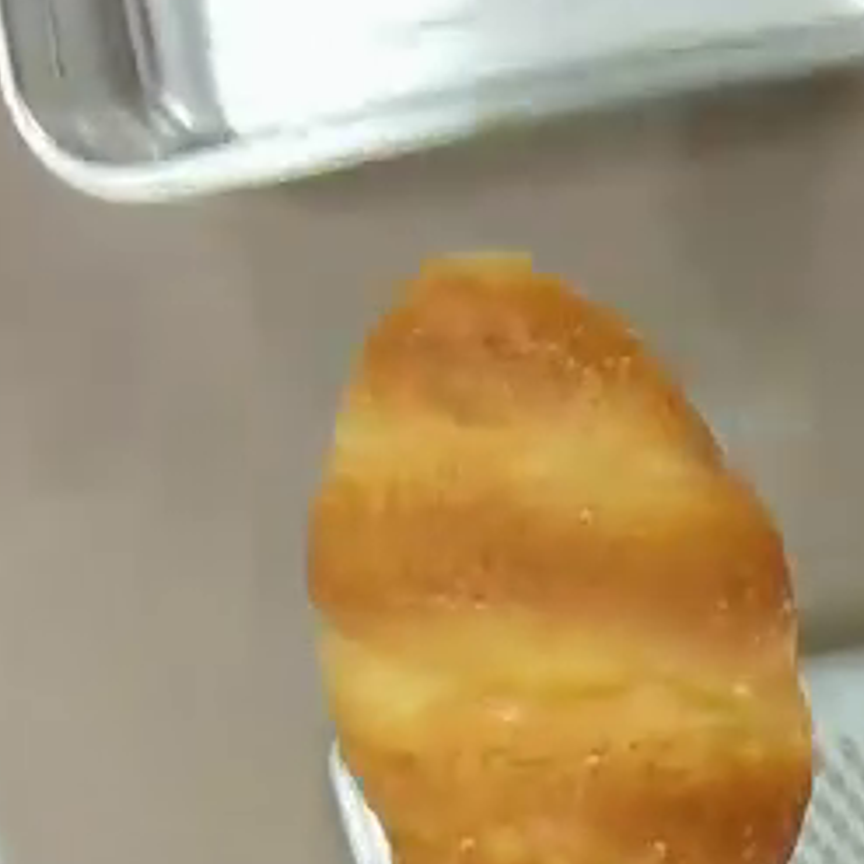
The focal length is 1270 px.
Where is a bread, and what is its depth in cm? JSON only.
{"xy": [557, 669], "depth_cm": 10.4}
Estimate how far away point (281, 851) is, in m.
0.32
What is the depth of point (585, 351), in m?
0.11
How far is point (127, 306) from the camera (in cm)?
28.3
